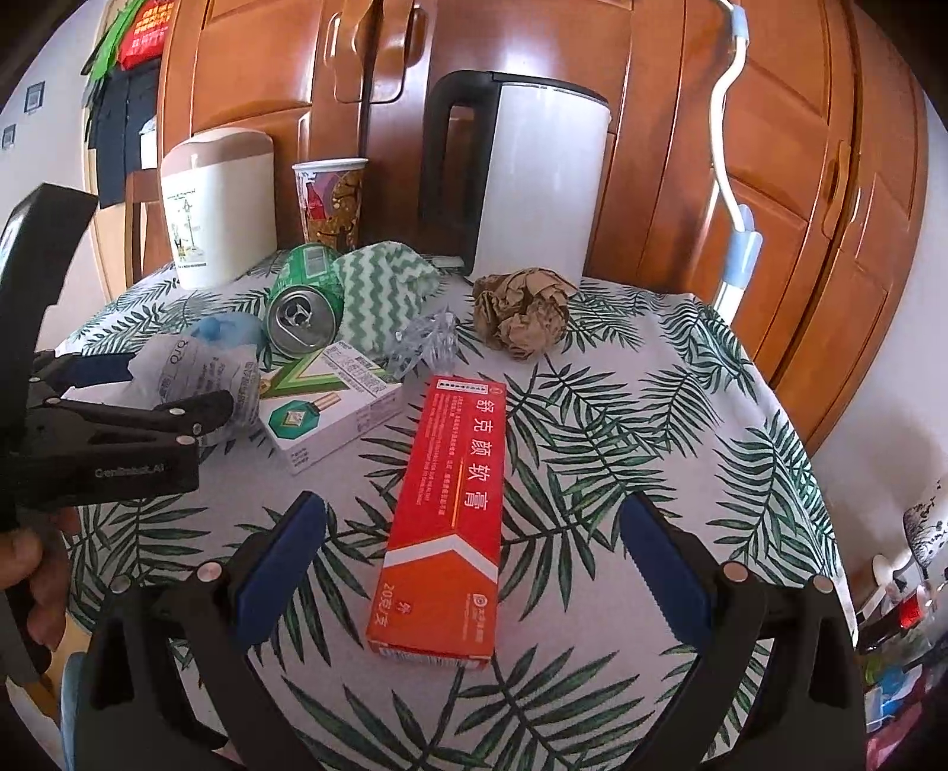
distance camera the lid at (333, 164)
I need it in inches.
about 12.2 inches
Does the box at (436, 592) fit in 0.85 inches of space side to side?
no
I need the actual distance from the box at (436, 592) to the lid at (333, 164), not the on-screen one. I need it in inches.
about 15.4 inches
